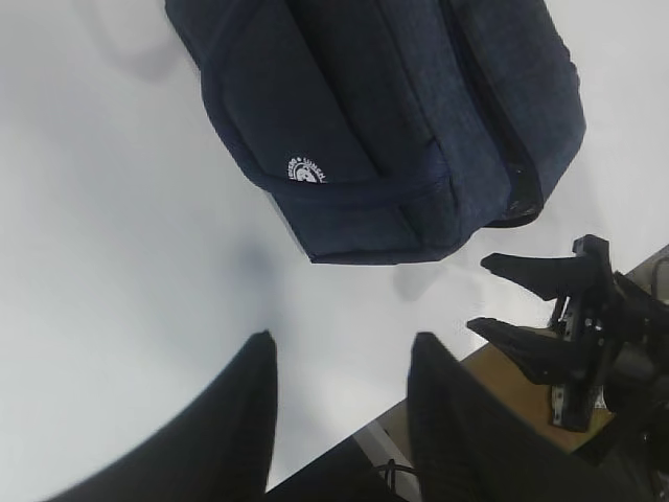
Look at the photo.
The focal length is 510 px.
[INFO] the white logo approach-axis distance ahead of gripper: 19 cm
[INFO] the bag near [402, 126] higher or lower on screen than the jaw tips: higher
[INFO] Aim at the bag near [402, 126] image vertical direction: up
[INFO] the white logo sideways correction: left 2 cm
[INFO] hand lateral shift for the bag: right 3 cm
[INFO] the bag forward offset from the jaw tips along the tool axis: 15 cm
